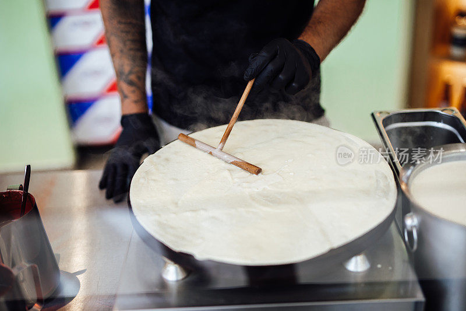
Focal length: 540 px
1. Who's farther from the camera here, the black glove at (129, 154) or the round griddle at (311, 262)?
The black glove.
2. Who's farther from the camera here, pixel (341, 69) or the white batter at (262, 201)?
Pixel (341, 69).
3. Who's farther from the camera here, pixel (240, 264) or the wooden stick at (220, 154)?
The wooden stick at (220, 154).
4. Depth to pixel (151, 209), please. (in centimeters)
About 80.0 centimeters.
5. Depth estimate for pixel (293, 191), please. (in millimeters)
About 825 millimeters.
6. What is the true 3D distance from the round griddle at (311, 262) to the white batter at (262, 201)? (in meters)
About 0.146 meters.
